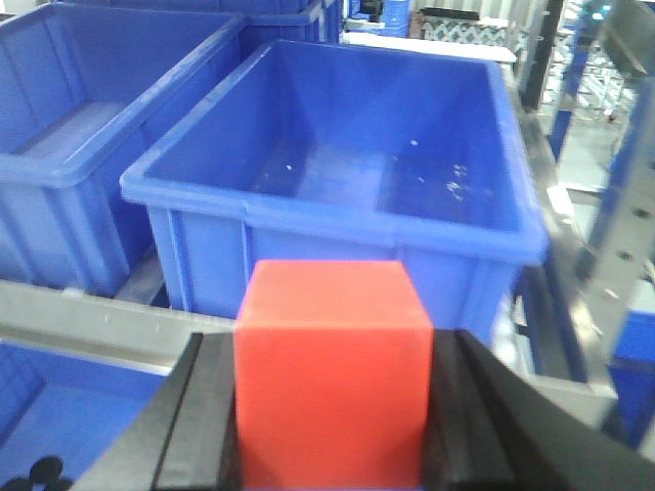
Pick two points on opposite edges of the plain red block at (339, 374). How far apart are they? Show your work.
Physical span ≈ 3.1 cm
Endpoints: (236, 374), (429, 374)
Apparent span = 429 - 236 = 193 px
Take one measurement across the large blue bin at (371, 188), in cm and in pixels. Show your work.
Physical span ≈ 37.0 cm
Endpoints: (131, 166), (537, 204)
Apparent span = √((537 - 131)² + (204 - 166)²) = 408 px
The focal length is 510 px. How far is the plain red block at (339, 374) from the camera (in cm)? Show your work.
Distance from the camera = focal length × physical span / apparent span = 510 × 3.1 / 193 = 8.2 cm
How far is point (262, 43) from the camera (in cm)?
80.0
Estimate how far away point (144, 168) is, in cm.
46.3
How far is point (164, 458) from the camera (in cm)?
7.1
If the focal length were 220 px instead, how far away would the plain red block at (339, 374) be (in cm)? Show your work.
Distance from the camera = focal length × physical span / apparent span = 220 × 3.1 / 193 = 3.5 cm
